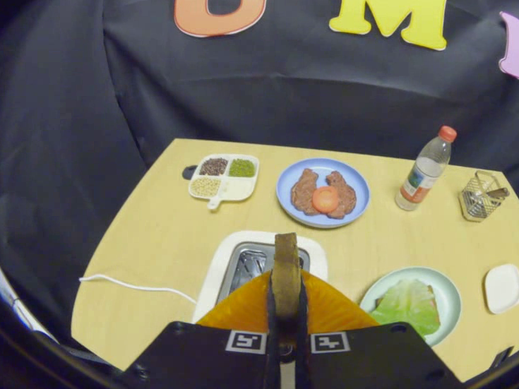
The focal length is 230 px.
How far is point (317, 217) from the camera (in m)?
0.455
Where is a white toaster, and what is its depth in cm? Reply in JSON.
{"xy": [230, 260], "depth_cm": 21.4}
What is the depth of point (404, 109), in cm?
64.2
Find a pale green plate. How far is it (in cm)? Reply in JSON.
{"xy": [449, 288], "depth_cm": 28.9}
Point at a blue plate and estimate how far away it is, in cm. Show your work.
Position in the image: (355, 178)
Endpoints: (276, 192), (369, 192)
Size in pixels = 369 - 276 = 93 px
Physical size ~ 21.0 cm
Distance = focal length * physical size / size in pixels = 230 * 21.0 / 93 = 51.9 cm
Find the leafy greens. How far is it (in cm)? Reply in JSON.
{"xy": [407, 306], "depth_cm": 27.2}
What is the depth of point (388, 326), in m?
0.063
